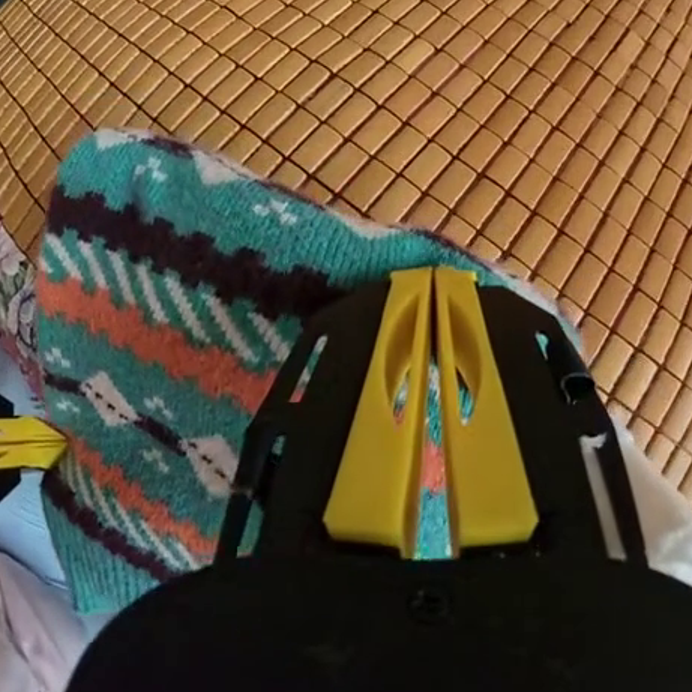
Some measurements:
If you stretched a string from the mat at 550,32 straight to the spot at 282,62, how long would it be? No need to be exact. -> 10 inches
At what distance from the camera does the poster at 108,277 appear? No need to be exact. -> no poster in view
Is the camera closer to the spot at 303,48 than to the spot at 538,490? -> no
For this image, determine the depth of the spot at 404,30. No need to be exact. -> 12 inches
